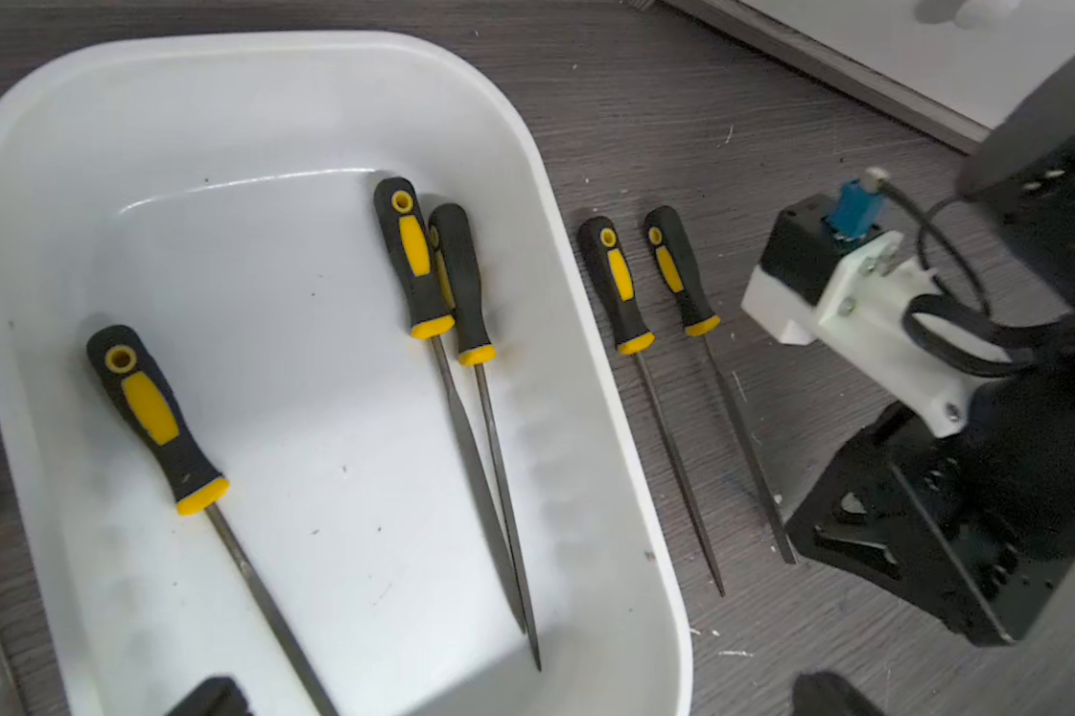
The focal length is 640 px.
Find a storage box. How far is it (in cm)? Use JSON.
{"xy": [250, 44], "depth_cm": 18.9}
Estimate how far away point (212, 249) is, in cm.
22.9
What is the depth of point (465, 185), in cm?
24.7
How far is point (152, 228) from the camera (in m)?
0.22
